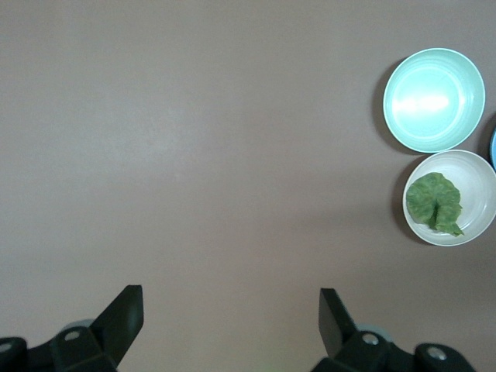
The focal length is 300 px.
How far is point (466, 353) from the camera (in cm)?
66.9
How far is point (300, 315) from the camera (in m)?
0.66
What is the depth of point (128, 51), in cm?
58.9
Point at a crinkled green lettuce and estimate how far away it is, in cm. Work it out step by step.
Location: (432, 197)
Edge pixels: (432, 173), (435, 229)
Span in the image = sqrt((435 - 432)^2 + (229 - 173)^2) = 56 px
True span ≈ 11.6 cm
Depth = focal length * true span / span in the image = 300 * 11.6 / 56 = 62.1 cm
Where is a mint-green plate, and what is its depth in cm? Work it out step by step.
Location: (435, 93)
Edge pixels: (434, 48), (434, 152)
Span in the image = 152 - 48 = 104 px
True span ≈ 20.0 cm
Depth = focal length * true span / span in the image = 300 * 20.0 / 104 = 57.7 cm
